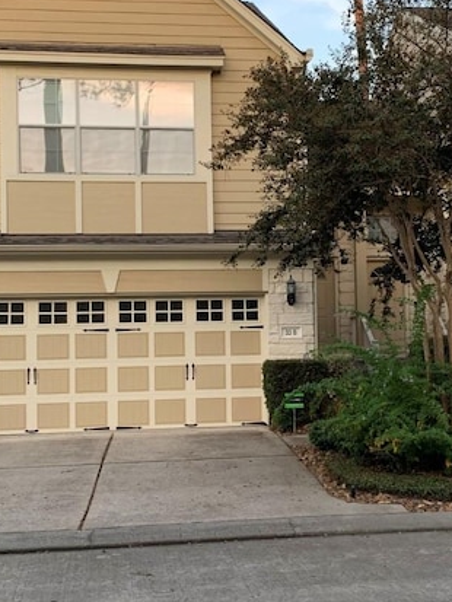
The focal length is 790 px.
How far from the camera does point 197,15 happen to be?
12743 mm

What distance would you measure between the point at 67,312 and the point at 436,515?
22.9ft

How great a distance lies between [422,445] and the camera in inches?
295

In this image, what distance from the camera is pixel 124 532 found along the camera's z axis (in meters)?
6.27

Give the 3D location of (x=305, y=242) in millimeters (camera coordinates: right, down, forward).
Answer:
(982, -715, 9706)

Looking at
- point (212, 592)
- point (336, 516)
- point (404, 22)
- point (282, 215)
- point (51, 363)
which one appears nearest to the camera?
point (212, 592)

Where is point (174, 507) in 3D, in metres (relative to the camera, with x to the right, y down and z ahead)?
(-0.45, 1.83, 7.01)

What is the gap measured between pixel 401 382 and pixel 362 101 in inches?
110

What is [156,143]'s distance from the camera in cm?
1241

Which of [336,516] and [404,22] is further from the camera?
[404,22]

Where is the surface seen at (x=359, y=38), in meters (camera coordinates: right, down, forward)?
(1.38, -2.70, 8.15)

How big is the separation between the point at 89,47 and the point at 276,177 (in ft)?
14.4

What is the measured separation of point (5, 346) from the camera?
11.9 m

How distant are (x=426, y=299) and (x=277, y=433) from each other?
3.90 m

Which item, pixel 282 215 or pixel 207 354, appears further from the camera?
pixel 207 354

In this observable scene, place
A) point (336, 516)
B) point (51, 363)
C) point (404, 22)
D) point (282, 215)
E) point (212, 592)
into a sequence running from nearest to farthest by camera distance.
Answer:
point (212, 592) < point (336, 516) < point (404, 22) < point (282, 215) < point (51, 363)

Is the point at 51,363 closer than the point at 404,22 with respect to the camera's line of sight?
No

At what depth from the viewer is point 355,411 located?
7.76 metres

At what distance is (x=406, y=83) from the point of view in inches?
295

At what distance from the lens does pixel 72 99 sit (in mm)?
12346

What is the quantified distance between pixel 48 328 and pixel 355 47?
20.5 feet

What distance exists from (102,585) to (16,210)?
8004 mm

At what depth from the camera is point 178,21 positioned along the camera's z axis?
12728mm
